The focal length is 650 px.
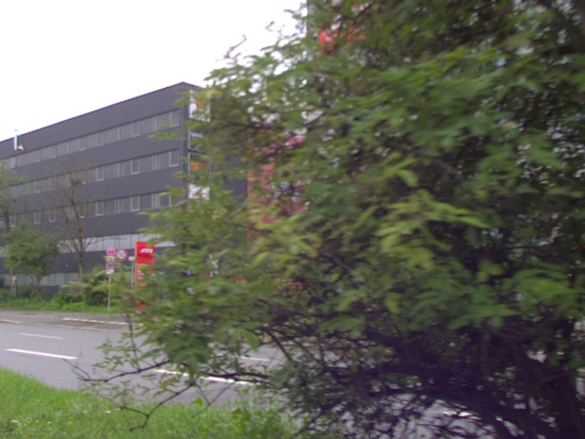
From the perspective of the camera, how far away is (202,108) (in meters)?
3.09

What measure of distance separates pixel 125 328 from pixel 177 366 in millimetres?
12679

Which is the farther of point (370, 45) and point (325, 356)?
point (325, 356)

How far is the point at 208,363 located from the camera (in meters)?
12.1

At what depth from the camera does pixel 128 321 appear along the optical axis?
25.4 meters

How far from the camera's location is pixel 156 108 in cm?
288

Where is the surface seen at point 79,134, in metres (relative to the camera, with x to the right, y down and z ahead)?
(-14.17, -5.41, 43.05)

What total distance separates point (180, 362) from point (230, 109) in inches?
397

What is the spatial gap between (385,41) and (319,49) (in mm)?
421

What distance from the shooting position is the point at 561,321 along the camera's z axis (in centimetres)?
202

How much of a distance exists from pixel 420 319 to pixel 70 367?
42.2 feet

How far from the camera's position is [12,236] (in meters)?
40.3

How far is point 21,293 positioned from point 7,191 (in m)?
6.44

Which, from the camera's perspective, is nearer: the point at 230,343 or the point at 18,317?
the point at 230,343

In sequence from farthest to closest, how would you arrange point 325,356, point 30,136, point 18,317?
1. point 30,136
2. point 18,317
3. point 325,356

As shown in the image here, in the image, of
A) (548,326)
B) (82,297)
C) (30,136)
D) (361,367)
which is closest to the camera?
(548,326)

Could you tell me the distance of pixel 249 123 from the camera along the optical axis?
3029 mm

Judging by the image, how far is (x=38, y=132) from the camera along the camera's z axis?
4634 cm

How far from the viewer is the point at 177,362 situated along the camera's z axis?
12.3 metres

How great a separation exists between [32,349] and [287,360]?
6.02m

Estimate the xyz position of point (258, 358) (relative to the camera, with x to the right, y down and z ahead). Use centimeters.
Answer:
(-71, 279, 1317)

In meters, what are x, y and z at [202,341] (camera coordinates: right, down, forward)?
(-2.44, 3.20, 17.21)

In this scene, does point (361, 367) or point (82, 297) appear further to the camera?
point (82, 297)
